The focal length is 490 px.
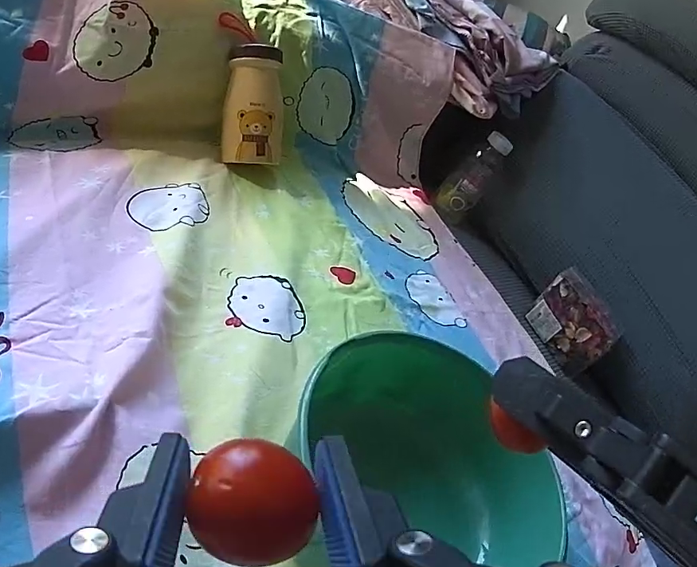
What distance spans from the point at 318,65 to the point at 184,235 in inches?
13.36

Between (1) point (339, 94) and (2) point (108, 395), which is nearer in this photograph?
(2) point (108, 395)

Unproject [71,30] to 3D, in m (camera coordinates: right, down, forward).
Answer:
(-0.268, -0.270, 0.394)

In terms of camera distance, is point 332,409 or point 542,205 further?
point 542,205

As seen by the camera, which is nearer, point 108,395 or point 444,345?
point 108,395

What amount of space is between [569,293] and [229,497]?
0.612 m

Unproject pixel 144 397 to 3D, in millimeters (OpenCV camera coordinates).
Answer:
(-120, 67, 266)

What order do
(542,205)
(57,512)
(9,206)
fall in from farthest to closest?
1. (542,205)
2. (9,206)
3. (57,512)

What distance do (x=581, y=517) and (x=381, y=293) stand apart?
1.033 feet

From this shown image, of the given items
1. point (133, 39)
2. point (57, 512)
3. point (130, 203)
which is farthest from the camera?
point (133, 39)

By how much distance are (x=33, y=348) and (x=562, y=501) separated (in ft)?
1.181

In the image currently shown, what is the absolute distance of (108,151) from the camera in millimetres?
437

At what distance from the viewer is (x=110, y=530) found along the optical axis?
7.0 centimetres

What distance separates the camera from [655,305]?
61.1 cm

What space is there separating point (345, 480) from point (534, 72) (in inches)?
32.43

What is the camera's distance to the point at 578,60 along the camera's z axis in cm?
83.6

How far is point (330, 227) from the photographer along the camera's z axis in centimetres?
52.9

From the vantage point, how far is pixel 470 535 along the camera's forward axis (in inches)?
12.53

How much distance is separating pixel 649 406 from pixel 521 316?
243 millimetres

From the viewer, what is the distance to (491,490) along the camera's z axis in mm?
336

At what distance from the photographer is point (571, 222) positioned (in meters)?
0.688

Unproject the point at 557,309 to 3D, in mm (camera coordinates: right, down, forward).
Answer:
(288, 29, 625)

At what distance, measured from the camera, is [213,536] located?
0.091 meters
